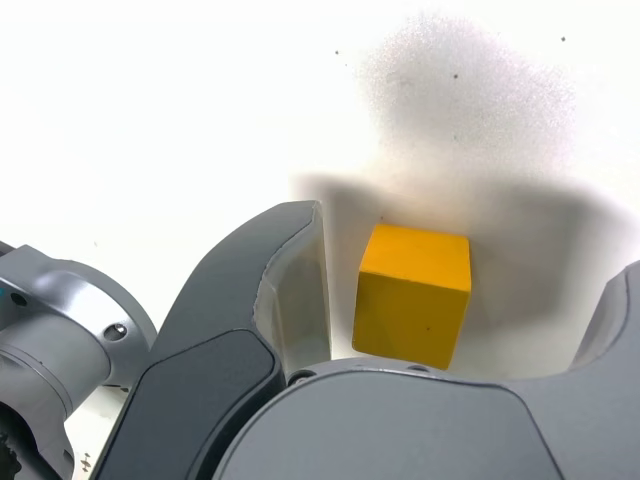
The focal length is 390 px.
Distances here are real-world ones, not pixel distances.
The distance from the spot at pixel (510, 374) to the spot at pixel (182, 137) is 198 mm.
From the lens, the spot at pixel (24, 361) is about 211 mm away.
The camera is separated from the spot at pixel (510, 374) by 195 mm.
The image puts the spot at pixel (182, 137) at a depth of 183 mm.
Measured from the camera, the spot at pixel (228, 198) is 192 mm away.
In the real scene, the spot at pixel (433, 119) and the spot at pixel (24, 361) are separated by 241 mm, point to point.
Between the spot at pixel (516, 48) and the spot at pixel (228, 198), the distance is 134 mm.
From the lens, the spot at pixel (516, 48) is about 129 mm away.
